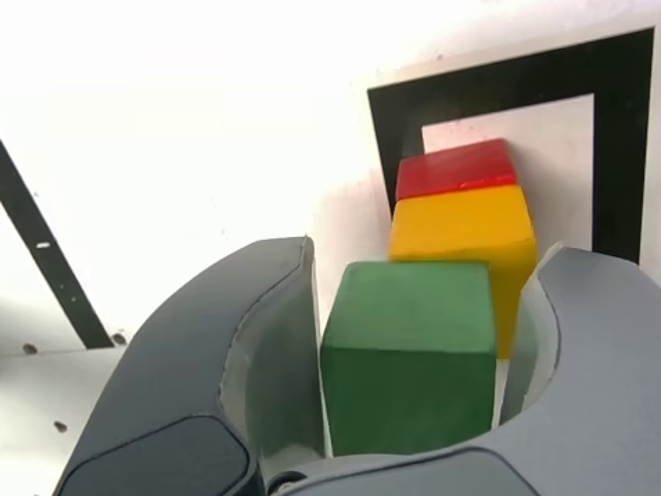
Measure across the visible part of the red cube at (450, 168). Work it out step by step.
Real size: about 4.0 cm
Endpoints: (398, 176), (511, 161)
Apparent size = sqrt((511 - 398)^2 + (176 - 161)^2) = 114 px
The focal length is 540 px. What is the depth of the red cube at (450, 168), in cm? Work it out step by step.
Distance = focal length * real size / apparent size = 540 * 4.0 / 114 = 18.9 cm
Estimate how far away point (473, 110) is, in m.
0.203
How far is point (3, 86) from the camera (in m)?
0.235
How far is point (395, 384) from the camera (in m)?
0.117
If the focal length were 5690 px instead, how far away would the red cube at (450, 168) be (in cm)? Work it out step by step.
Distance = focal length * real size / apparent size = 5690 * 4.0 / 114 = 199.6 cm
